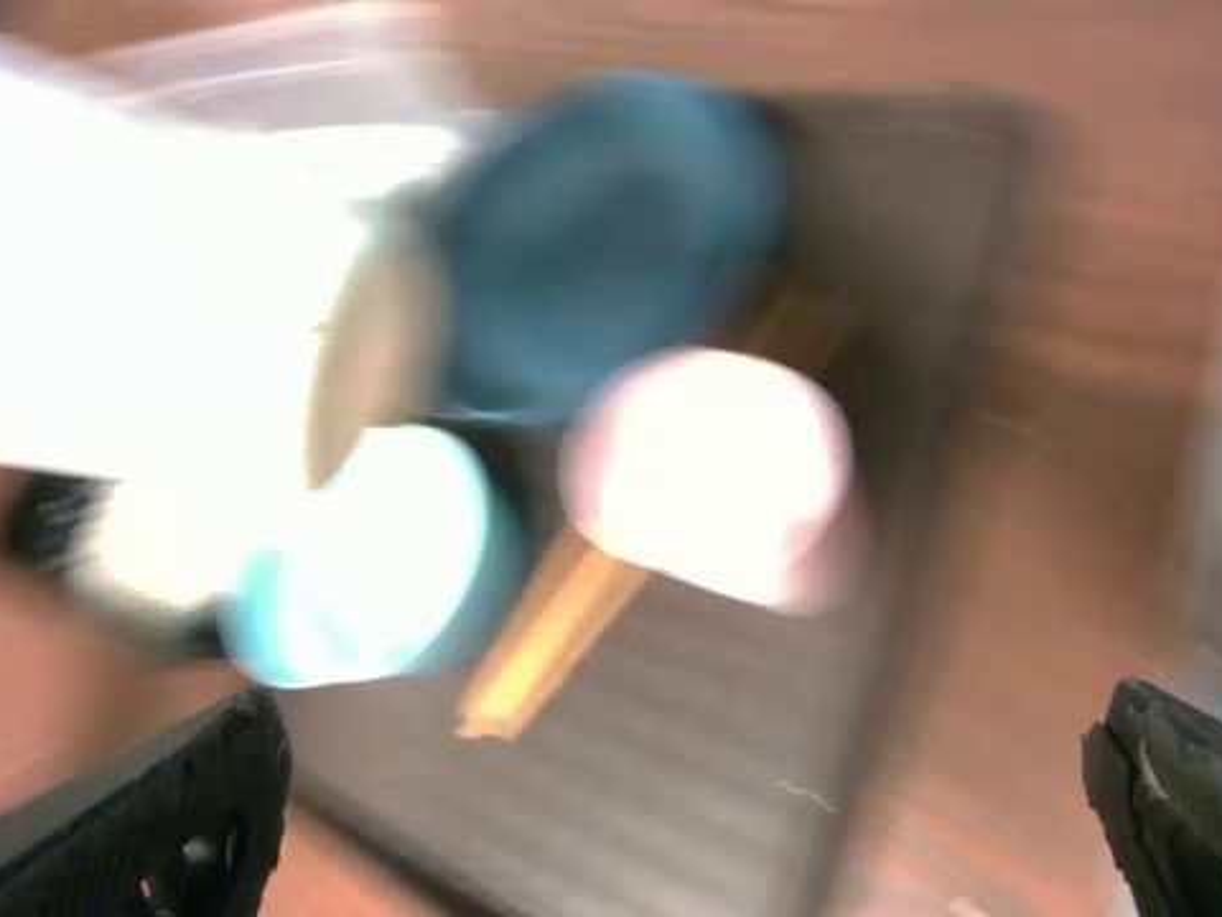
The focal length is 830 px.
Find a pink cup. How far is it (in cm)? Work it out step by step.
Pixel: (703, 454)
Edges: (680, 580), (759, 359)
Apparent size = sqrt((759 - 680)^2 + (580 - 359)^2) = 235 px
Actual size ≈ 7.6 cm
Distance from the camera = focal length * actual size / apparent size = 830 * 7.6 / 235 = 26.8 cm
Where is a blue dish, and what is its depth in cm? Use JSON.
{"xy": [609, 220], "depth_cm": 45.6}
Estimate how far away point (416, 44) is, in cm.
63.6
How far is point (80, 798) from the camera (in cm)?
6.7
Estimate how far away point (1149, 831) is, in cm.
8.3
